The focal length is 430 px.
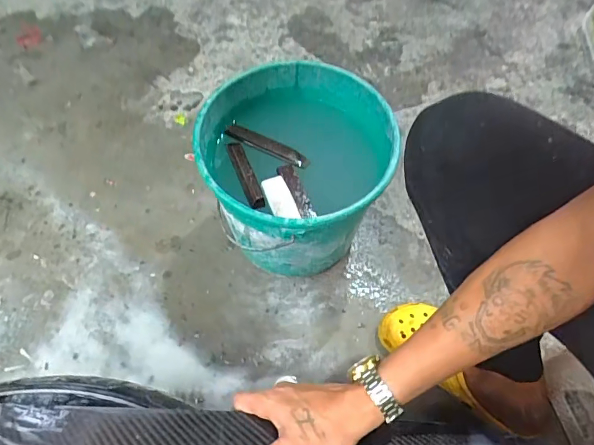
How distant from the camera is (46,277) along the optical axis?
741mm

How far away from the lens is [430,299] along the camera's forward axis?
747 millimetres

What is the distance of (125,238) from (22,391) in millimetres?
371

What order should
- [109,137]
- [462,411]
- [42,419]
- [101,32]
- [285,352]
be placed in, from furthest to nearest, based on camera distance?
[101,32] → [109,137] → [285,352] → [462,411] → [42,419]

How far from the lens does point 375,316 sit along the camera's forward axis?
73.1cm

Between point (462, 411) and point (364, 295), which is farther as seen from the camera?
point (364, 295)

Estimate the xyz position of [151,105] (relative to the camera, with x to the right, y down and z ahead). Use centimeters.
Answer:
(-31.1, -25.1, 92.0)

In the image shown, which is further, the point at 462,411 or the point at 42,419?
the point at 462,411

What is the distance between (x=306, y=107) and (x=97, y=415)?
514 mm

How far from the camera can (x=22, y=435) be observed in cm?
38.9

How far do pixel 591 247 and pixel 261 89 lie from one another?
504 mm

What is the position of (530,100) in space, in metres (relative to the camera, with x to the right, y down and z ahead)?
(0.544, -0.285, 1.000)

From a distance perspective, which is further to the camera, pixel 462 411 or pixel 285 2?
pixel 285 2

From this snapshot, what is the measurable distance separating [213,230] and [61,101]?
0.46m

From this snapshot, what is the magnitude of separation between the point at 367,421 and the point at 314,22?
3.412 ft

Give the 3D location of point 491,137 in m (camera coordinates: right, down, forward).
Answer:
(0.170, -0.074, 0.374)

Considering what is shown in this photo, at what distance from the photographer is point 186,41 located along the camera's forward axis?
102.2 cm

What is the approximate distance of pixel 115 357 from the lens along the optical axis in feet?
2.25

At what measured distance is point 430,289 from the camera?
2.470ft

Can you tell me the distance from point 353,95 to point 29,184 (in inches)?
25.03

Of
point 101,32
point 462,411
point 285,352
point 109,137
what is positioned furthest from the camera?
point 101,32

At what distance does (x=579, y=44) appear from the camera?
1108mm

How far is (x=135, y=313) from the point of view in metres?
0.72
